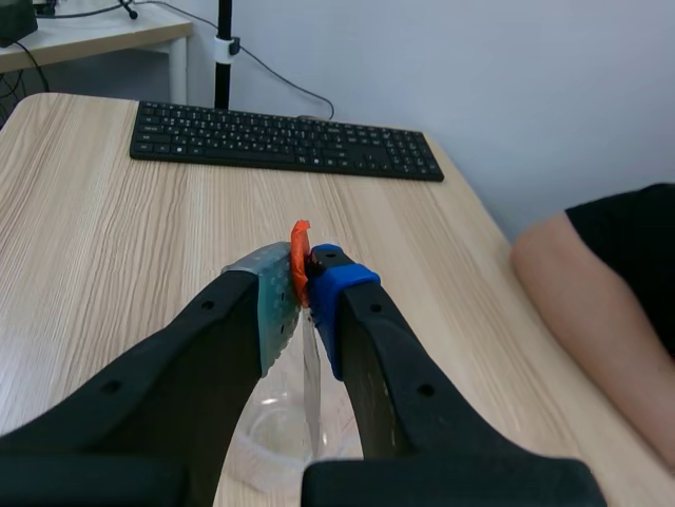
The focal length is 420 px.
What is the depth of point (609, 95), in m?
0.55
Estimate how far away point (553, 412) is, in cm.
36.0
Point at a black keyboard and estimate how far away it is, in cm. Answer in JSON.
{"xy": [172, 132], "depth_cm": 51.0}
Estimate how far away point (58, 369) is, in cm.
29.3
